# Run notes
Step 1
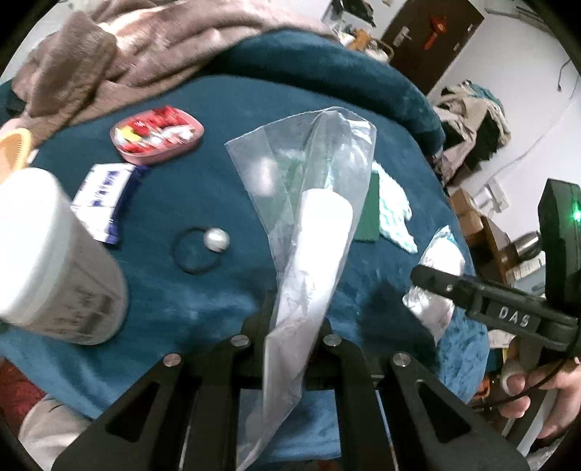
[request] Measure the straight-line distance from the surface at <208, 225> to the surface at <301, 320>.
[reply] 205 millimetres
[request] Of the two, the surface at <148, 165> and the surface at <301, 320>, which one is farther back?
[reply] The surface at <148, 165>
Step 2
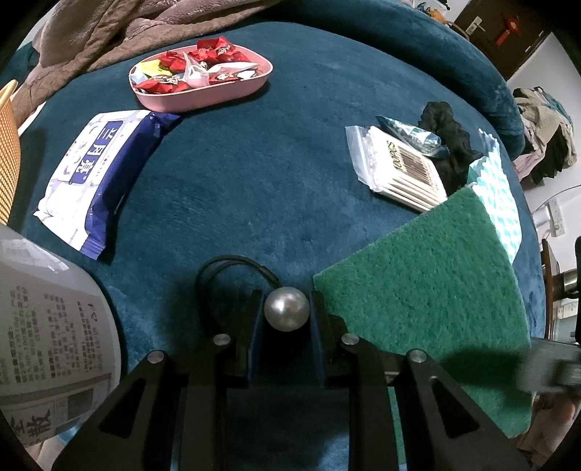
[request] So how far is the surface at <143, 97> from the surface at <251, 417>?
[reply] 237 millimetres
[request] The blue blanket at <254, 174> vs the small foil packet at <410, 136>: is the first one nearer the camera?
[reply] Yes
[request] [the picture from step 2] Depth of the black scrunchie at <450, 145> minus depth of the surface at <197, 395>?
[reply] 113 millimetres
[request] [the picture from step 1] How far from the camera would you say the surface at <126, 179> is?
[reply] 213 millimetres
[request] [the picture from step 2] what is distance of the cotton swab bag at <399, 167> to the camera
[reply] 146 millimetres
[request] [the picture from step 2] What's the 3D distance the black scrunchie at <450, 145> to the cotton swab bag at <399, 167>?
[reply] 87 millimetres
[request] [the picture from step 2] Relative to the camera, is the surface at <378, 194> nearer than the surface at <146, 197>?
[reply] No
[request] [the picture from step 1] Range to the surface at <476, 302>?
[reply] 99 millimetres
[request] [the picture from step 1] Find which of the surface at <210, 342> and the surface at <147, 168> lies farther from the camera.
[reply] The surface at <147, 168>
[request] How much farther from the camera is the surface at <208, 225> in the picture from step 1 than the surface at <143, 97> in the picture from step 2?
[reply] 121 millimetres
